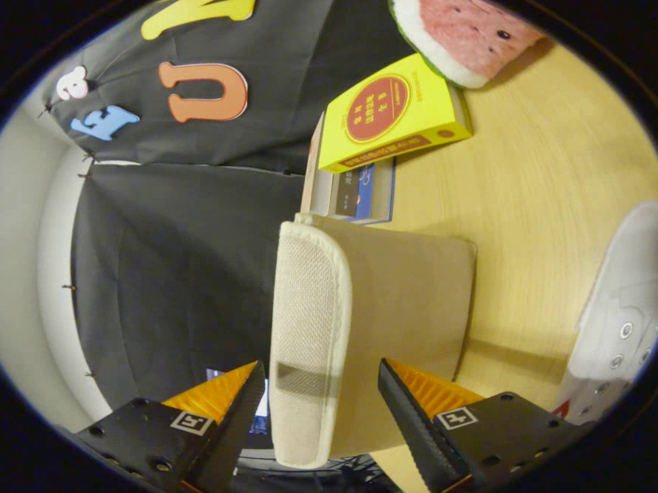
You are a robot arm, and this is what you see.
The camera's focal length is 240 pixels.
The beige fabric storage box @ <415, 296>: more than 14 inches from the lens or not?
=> no
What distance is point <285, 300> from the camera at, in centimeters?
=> 12.5 centimeters
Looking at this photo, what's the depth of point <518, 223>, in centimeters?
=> 15.4 centimeters
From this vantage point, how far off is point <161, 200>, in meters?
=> 0.850 meters
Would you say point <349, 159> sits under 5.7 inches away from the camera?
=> no
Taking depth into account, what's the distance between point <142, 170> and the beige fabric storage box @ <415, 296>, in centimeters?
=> 126.1 centimeters
